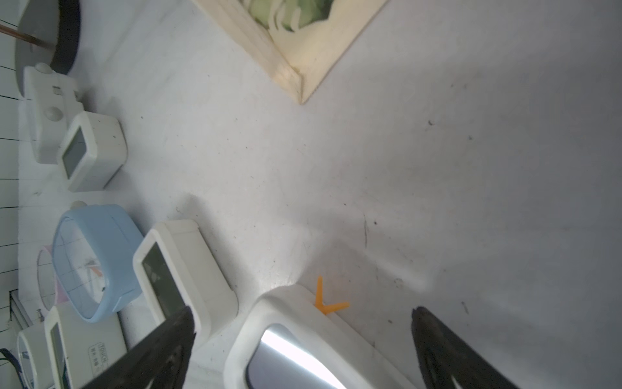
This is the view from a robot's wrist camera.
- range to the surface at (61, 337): 21.4cm.
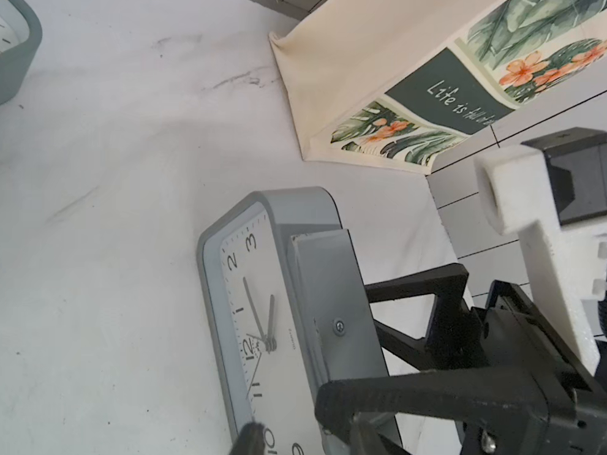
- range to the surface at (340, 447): 18.8cm.
